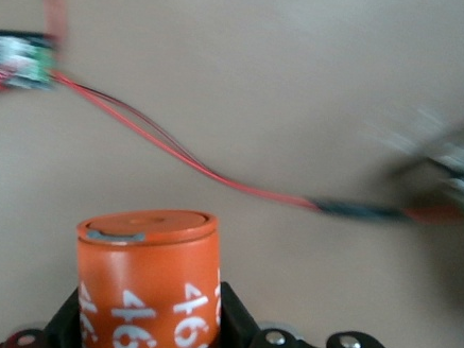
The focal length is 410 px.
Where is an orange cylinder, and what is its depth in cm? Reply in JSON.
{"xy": [148, 262], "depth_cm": 11.5}
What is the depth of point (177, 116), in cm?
26.8
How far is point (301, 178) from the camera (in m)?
0.269
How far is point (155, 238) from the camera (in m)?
0.117
